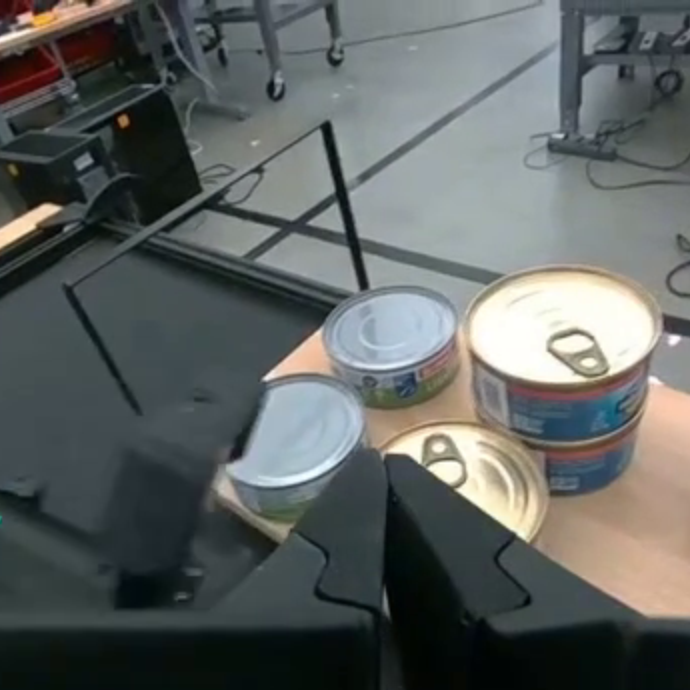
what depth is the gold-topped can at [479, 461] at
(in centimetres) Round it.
Depth: 30 cm.

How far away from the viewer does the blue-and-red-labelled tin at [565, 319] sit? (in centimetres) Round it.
The camera is 30 cm from the blue-and-red-labelled tin at [565, 319].

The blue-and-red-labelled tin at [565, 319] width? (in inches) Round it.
It measures about 3 in.

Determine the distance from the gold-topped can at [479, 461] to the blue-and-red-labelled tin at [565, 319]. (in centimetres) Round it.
approx 8 cm

